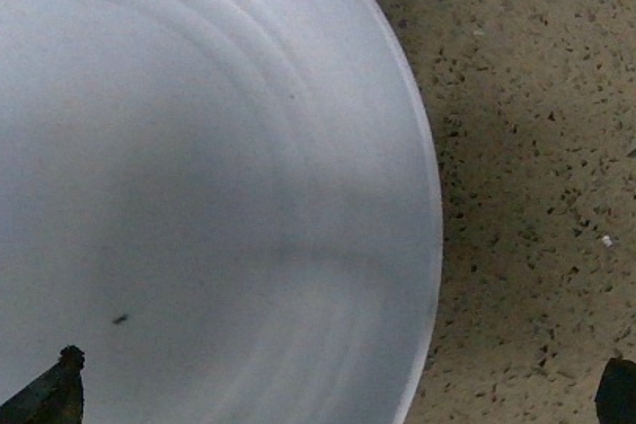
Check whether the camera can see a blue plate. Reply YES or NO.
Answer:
YES
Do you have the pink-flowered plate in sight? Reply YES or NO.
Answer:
NO
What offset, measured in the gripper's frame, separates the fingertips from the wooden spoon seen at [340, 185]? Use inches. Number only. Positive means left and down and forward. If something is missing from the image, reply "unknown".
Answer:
unknown
